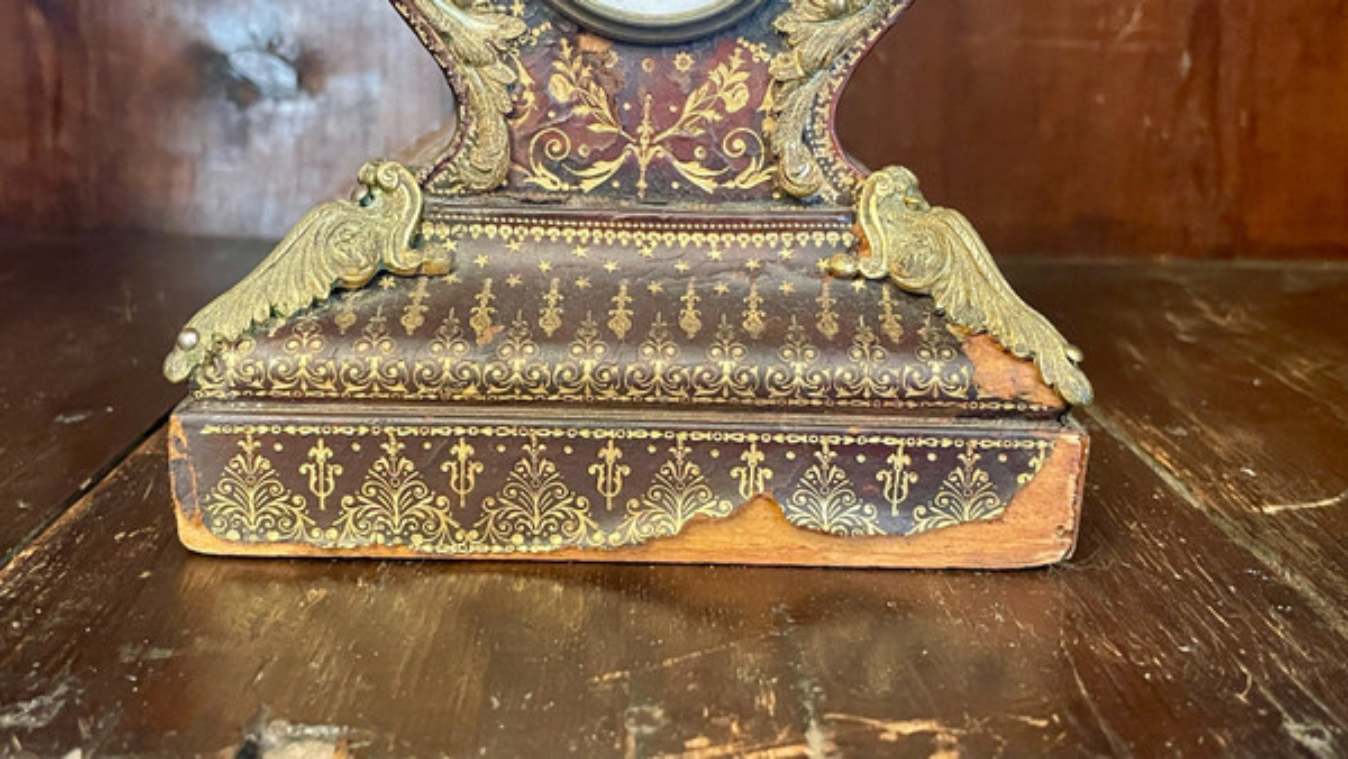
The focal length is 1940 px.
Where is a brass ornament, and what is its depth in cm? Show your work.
Location: (317, 263)
Opposite edges: (165, 360), (421, 196)
Size in pixels = √((421 - 165)² + (360 - 196)²) = 304 px
True size ≈ 6.1 cm
Distance from the camera = focal length · true size / size in pixels = 1940 · 6.1 / 304 = 38.9 cm
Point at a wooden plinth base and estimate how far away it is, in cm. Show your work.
Location: (567, 456)
Opposite edges: (176, 477), (1079, 497)
Size in pixels = √((1079 - 176)² + (497 - 477)²) = 903 px
True size ≈ 17.7 cm
Distance from the camera = focal length · true size / size in pixels = 1940 · 17.7 / 903 = 38.0 cm
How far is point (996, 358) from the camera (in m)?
0.381
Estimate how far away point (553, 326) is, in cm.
38.3
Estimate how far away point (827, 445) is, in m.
0.379
